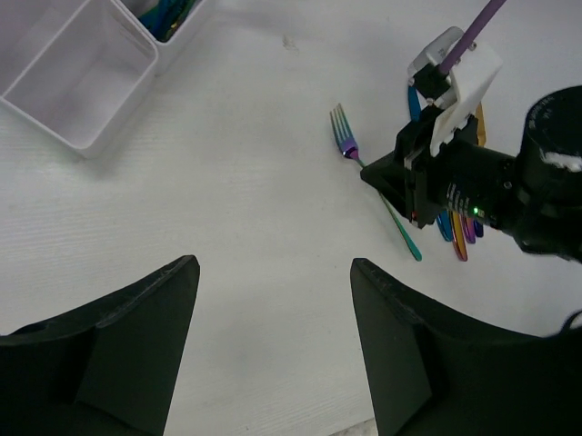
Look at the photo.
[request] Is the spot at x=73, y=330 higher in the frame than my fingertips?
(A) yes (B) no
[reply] (B) no
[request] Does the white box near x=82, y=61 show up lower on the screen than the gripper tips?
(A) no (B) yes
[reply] (A) no
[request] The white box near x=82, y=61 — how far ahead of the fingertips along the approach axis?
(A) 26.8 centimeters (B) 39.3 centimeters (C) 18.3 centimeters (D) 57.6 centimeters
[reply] (C) 18.3 centimeters
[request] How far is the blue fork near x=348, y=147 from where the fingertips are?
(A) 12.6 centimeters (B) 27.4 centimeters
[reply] (B) 27.4 centimeters
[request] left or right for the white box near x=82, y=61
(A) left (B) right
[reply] (A) left
